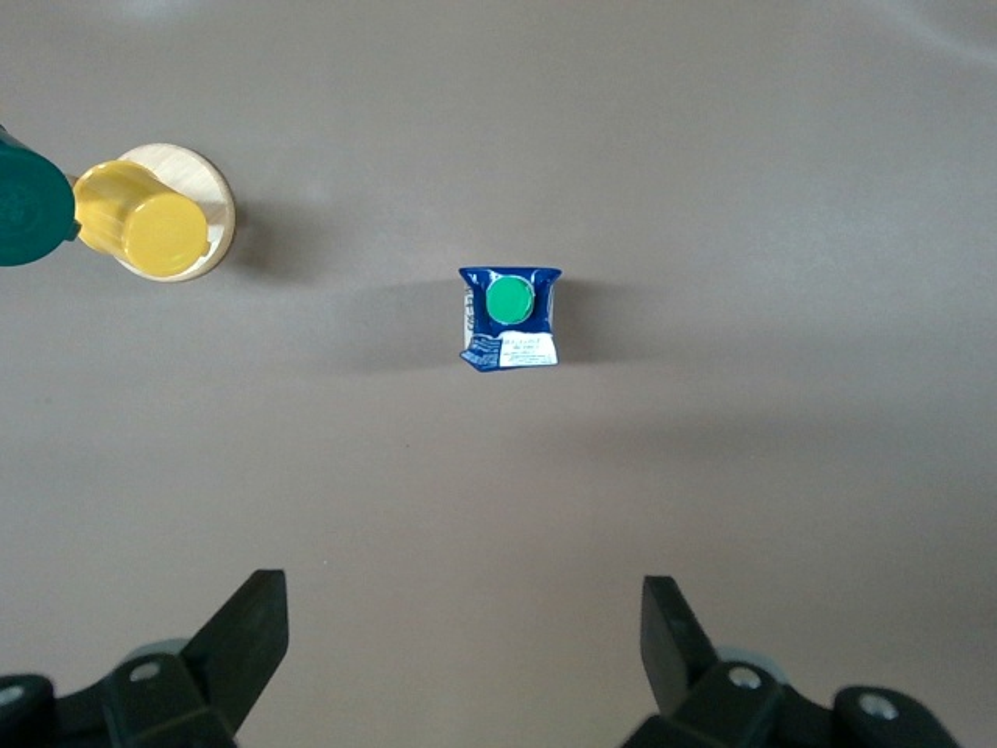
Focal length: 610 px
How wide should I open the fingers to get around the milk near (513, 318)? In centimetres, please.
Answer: Probably around 6.0 centimetres.
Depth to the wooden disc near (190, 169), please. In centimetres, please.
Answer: Somewhere near 57.8 centimetres.
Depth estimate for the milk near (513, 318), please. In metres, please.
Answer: Roughly 0.398 metres from the viewpoint.
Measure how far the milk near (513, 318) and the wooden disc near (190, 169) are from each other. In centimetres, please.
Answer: Just about 39.2 centimetres.
